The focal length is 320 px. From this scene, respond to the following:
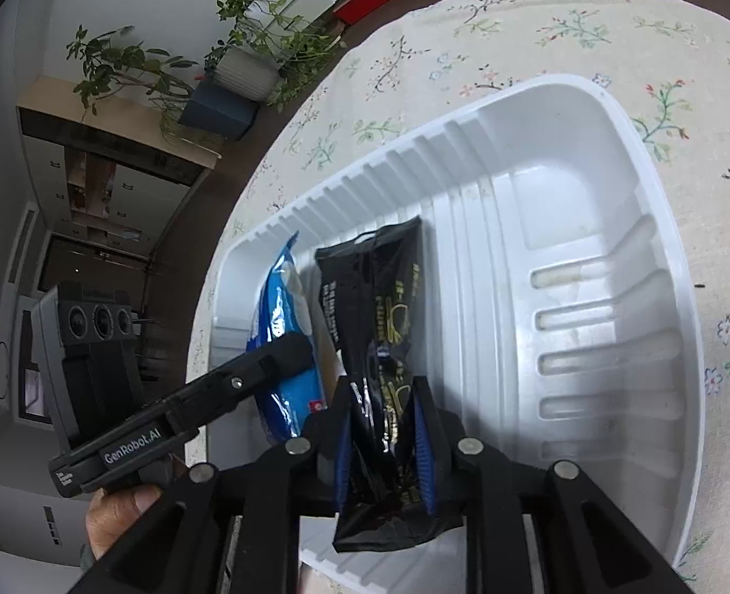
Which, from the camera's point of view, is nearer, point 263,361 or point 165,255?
point 263,361

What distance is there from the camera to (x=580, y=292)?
3.67 inches

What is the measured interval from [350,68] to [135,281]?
5496 mm

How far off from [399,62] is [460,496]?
24.8cm

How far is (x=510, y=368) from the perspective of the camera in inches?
4.18

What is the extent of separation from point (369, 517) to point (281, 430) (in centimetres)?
6.2

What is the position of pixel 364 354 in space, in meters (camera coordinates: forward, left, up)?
(0.108, 0.000, -0.019)

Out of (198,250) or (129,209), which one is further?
(129,209)

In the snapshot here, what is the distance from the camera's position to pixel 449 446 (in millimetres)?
75

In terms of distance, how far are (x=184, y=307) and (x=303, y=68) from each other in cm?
199.2

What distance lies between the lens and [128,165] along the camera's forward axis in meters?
2.373

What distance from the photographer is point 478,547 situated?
0.043m

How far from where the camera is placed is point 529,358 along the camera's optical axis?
102 mm

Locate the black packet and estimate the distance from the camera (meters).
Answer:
(386, 361), 0.107 meters

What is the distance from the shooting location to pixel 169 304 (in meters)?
2.838

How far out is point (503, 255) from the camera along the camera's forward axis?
11.7 centimetres

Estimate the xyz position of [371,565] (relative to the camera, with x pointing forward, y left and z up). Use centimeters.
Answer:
(10.2, -0.1, -11.5)

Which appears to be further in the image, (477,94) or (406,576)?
(477,94)
